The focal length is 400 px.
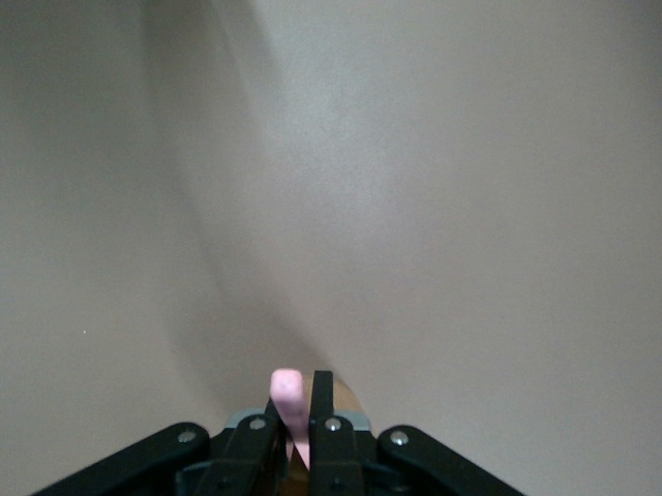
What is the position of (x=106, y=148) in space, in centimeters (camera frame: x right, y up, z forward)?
(-17.3, 7.7, 30.1)

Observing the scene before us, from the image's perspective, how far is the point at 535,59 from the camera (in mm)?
331

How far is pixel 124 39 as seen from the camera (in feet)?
1.018

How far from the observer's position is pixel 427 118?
0.320 m

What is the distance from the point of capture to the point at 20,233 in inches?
11.47

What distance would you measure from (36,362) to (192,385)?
0.368 ft

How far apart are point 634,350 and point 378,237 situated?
221 millimetres

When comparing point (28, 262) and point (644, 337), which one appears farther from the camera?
point (644, 337)

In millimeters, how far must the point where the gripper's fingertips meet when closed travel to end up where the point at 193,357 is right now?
157

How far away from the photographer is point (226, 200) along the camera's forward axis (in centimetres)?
30.3

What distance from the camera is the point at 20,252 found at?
0.951 ft

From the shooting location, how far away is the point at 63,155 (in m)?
0.299

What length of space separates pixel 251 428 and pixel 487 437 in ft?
0.807

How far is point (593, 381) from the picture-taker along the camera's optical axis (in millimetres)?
307

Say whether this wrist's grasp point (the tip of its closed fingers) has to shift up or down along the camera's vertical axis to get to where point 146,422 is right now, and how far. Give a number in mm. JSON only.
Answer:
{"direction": "down", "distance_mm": 64}

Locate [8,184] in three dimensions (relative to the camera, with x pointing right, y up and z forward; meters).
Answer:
(-0.241, 0.048, 0.294)

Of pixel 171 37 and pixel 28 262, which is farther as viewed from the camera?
pixel 171 37

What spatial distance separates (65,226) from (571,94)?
1.356 ft

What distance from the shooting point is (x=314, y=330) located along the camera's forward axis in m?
0.298

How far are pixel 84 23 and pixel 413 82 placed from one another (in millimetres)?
262

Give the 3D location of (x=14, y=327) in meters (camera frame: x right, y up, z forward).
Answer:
(-0.229, -0.056, 0.285)

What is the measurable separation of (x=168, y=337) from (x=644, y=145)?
1.344 ft

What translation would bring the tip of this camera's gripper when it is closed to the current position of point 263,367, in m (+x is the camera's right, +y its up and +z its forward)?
(-0.041, -0.026, 0.129)

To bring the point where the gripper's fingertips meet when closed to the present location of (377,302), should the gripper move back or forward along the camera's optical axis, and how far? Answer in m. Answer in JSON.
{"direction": "forward", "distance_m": 0.139}

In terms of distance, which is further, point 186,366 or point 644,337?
point 644,337
